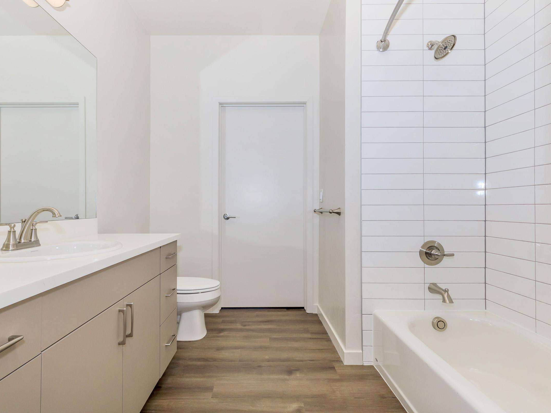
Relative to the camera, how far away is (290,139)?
261 cm

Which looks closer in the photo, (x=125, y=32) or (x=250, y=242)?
(x=125, y=32)

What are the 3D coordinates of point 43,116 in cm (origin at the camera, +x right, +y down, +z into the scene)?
(-107, -41, 127)

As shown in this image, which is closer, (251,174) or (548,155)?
(548,155)

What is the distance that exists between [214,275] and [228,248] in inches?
10.5

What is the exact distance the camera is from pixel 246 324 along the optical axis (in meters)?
2.25

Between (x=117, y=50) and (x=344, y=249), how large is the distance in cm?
202

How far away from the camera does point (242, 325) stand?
2231 mm

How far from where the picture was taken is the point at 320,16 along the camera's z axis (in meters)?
2.27

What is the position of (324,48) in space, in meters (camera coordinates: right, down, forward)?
(0.40, -1.28, 2.31)

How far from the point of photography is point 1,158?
3.53 feet

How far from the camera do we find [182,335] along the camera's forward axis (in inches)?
77.4

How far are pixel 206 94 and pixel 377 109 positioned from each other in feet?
4.94

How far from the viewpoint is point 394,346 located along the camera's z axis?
4.73ft

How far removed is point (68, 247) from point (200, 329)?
1099mm

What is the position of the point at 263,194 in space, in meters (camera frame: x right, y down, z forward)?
(-0.12, -0.11, 2.60)

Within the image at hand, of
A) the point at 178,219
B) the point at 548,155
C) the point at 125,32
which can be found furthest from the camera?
the point at 178,219

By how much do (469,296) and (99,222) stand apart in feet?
7.40

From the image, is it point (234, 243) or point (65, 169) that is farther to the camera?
point (234, 243)

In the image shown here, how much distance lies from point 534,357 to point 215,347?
1.67 m

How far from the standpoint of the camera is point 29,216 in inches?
42.7

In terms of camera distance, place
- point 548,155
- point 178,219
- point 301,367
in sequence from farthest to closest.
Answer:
point 178,219 > point 301,367 > point 548,155

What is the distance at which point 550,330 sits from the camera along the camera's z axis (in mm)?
1307
